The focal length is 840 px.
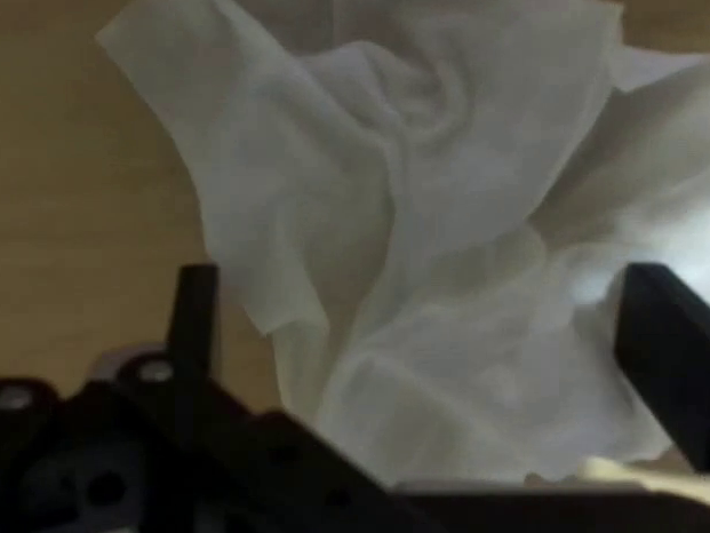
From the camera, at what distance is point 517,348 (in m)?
0.169

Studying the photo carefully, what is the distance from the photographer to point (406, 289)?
16.9 centimetres

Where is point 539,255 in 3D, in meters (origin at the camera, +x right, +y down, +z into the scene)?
(0.035, -0.002, 0.165)

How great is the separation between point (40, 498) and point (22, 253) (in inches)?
3.88

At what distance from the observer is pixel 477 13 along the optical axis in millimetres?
156

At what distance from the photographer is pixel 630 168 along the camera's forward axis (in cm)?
16.0

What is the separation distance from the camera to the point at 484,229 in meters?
0.165

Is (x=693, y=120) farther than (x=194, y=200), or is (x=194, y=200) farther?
(x=194, y=200)

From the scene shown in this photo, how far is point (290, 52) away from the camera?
0.162 metres

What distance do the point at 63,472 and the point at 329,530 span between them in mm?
44

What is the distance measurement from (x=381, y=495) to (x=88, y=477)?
45mm

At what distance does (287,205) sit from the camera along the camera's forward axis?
16.8cm

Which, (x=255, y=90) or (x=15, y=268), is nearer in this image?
(x=255, y=90)

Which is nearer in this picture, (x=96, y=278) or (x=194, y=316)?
(x=194, y=316)

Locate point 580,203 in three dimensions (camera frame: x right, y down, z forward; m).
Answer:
(0.042, -0.012, 0.163)

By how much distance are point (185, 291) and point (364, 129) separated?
47 mm

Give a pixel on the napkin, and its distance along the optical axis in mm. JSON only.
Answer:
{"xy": [438, 176], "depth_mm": 161}

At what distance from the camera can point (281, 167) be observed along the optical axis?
6.52 inches
